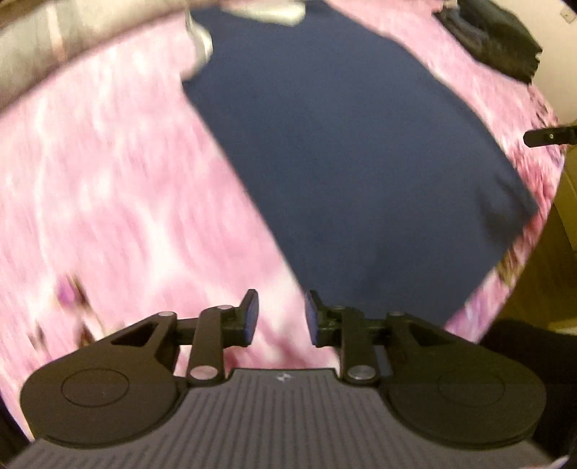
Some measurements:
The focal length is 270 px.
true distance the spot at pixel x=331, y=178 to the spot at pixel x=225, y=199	11.8 centimeters
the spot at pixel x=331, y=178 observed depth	29.3 centimeters
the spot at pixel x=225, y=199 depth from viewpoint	28.1 centimeters
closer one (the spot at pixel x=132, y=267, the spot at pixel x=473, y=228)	The spot at pixel x=132, y=267
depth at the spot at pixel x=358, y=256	26.9 centimeters
